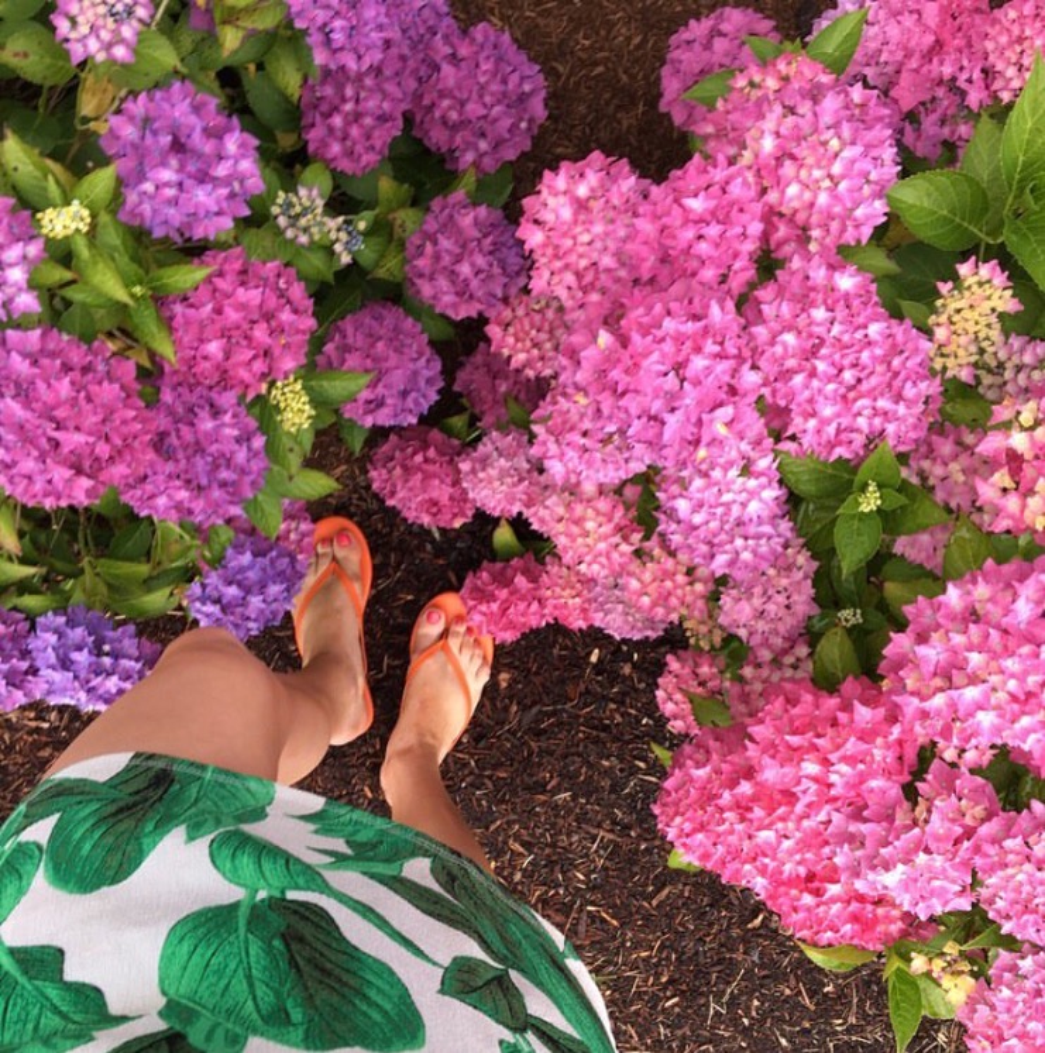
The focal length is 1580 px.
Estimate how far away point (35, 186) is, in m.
1.329
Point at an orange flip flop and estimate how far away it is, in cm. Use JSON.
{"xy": [347, 585], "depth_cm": 186.7}
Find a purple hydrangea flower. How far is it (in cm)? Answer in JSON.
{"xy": [182, 162], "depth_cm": 132.1}
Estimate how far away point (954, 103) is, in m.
1.450
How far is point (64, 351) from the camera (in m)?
1.313
